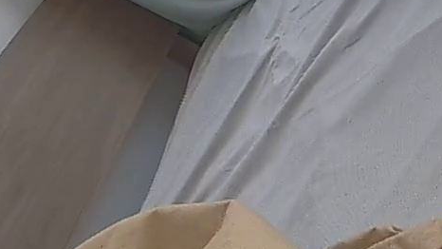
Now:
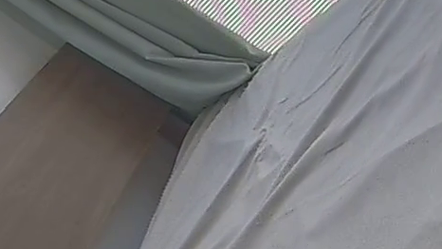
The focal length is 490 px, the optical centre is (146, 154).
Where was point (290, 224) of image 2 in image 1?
[311, 122]
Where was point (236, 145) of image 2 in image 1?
[249, 57]
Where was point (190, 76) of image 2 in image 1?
out of view
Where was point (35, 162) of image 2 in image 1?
[46, 93]
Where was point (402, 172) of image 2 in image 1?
[425, 55]
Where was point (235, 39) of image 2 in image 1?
out of view
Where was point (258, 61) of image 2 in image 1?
out of view
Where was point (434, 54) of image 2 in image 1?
out of view
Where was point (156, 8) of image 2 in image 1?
out of view
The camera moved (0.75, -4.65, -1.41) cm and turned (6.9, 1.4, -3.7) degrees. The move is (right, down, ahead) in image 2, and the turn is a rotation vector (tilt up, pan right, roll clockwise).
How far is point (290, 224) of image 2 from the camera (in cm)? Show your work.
In image 1: (311, 122)
Lens distortion: too large to triangulate
Depth by eye ≈ 63.5 cm
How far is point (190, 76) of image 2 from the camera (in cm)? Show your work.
In image 1: out of view, so can't triangulate
Depth by eye ≈ 136.6 cm
